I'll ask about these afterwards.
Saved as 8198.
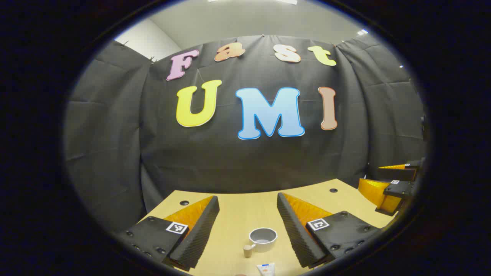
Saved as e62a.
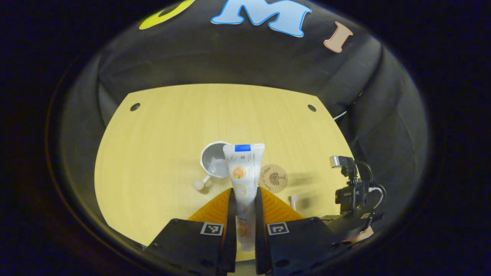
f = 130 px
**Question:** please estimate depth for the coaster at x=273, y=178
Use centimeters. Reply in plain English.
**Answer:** Estimated at 31.6 cm.

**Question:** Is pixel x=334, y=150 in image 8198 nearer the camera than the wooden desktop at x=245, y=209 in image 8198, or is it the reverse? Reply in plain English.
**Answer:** That's the wooden desktop at x=245, y=209 in image 8198.

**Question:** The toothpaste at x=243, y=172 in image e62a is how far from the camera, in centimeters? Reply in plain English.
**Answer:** 12.6 cm from the camera.

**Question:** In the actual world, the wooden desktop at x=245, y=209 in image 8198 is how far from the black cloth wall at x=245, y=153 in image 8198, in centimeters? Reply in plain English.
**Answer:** Around 37.8 cm, point to point.

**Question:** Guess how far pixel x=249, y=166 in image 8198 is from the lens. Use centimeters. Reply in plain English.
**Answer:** Its depth is about 75.3 cm.

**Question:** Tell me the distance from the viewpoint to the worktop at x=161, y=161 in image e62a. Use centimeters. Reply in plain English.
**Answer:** About 29.5 cm from the camera.

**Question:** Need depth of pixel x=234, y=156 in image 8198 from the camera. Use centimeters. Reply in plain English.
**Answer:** Roughly 75.3 cm.

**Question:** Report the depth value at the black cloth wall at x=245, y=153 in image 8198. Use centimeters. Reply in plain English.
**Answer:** Close to 75.2 cm.

